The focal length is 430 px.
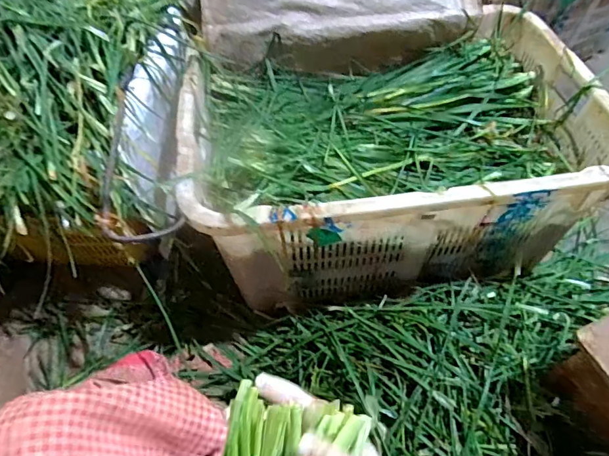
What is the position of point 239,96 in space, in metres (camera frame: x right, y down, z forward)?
(-0.117, -0.241, 0.791)

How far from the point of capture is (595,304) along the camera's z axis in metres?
0.822

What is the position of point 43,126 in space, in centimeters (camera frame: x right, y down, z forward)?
(-37.3, -14.7, 64.0)

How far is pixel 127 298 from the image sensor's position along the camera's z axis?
0.895 meters

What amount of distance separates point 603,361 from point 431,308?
26.2 centimetres

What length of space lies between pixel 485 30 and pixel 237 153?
57.5cm

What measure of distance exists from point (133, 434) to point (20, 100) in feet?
1.687

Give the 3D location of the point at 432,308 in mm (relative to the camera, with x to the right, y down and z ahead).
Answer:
(220, 137, 734)

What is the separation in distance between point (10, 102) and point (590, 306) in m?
1.056

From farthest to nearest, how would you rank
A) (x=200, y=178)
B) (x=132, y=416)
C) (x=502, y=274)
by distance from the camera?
1. (x=502, y=274)
2. (x=200, y=178)
3. (x=132, y=416)

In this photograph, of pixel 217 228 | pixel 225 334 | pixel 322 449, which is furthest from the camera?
pixel 225 334

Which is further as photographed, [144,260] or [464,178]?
[144,260]

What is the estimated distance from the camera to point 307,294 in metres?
0.773

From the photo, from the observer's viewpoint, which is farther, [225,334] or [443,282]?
[225,334]

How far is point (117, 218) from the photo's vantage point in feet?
1.846

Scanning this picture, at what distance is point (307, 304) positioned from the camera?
783 millimetres

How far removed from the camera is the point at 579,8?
101.7 centimetres

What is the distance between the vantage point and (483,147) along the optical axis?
0.761m

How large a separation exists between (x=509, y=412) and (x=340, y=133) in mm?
521

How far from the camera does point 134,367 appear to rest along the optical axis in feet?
2.185

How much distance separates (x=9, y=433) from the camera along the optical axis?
366 mm

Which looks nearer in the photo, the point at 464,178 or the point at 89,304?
the point at 464,178

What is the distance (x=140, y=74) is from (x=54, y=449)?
57.5 centimetres
